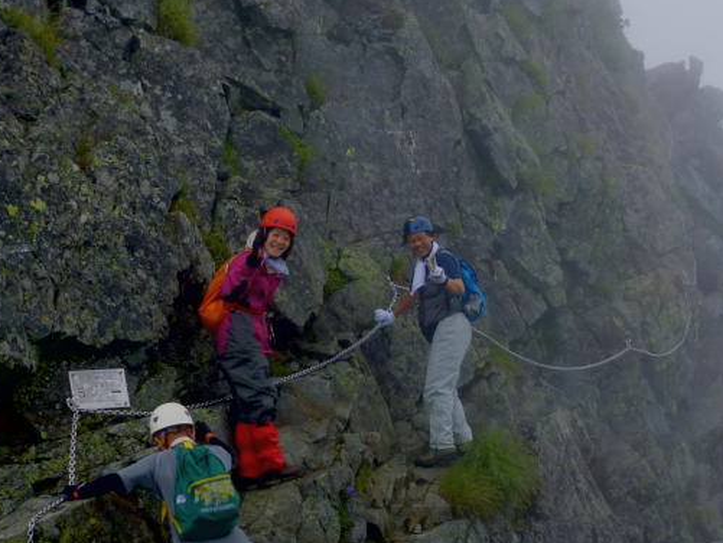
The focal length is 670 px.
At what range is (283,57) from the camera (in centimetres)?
1262

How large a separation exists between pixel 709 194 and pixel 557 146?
10555mm

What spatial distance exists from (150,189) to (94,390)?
2766 mm

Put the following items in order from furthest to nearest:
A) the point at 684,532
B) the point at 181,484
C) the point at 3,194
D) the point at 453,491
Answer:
the point at 684,532 > the point at 453,491 > the point at 3,194 > the point at 181,484

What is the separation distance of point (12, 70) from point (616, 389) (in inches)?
554

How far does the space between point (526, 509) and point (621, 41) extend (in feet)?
65.7

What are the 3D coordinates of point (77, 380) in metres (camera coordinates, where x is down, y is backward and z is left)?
(1.26, -7.56, 3.25)

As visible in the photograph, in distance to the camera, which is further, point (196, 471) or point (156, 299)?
point (156, 299)

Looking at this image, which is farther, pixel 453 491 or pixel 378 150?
pixel 378 150

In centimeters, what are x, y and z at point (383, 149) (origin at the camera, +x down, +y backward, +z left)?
(-235, -1342, -41)

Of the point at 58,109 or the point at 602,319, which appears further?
the point at 602,319

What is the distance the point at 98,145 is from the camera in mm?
8742

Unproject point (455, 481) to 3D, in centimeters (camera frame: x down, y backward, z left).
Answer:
(294, -925, -130)

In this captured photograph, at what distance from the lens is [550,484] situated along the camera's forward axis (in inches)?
406

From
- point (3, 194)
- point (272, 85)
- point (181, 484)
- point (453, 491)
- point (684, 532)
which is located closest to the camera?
point (181, 484)

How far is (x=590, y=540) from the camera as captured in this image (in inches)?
416

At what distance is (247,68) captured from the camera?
1184cm

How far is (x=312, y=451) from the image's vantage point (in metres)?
8.64

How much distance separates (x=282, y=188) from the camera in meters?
11.2

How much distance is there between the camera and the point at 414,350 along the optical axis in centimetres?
1171

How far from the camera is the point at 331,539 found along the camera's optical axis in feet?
25.0

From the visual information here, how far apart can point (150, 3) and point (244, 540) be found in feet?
27.1

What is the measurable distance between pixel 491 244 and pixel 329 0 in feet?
20.4
